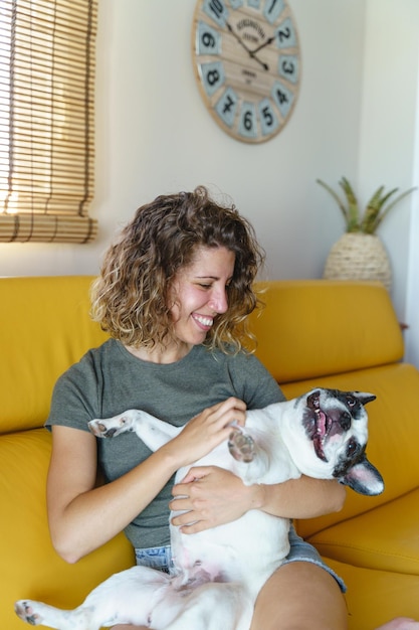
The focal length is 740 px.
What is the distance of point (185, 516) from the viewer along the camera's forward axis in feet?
4.45

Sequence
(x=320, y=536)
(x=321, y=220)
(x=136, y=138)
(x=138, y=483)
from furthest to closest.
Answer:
(x=321, y=220), (x=136, y=138), (x=320, y=536), (x=138, y=483)

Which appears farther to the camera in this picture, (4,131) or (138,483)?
(4,131)

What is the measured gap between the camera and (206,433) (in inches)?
52.1

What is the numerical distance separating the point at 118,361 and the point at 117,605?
1.58 feet

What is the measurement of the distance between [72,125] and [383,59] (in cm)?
196

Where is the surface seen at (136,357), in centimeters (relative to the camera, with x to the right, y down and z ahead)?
(-15, 9, 156)

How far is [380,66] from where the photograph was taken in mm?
3584

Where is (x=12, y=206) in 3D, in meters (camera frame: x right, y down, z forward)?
(-0.54, -0.30, 2.05)

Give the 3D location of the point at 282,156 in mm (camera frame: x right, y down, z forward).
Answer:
(313, -675, 3174)

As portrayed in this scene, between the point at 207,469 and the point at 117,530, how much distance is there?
0.65 feet

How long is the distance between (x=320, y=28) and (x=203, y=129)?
0.95 metres

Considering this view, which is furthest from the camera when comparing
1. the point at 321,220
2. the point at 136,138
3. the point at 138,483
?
the point at 321,220

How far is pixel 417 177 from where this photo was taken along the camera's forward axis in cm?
350

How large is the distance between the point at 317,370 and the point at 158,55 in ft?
3.94

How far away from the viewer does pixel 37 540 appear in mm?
1431

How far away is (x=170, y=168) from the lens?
263 centimetres

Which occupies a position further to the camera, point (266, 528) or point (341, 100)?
point (341, 100)

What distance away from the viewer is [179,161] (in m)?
2.67

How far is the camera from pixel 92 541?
1346mm

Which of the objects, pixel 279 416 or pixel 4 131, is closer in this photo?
pixel 279 416

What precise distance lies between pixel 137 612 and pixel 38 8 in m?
1.62

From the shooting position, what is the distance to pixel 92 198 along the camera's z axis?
2.31 metres
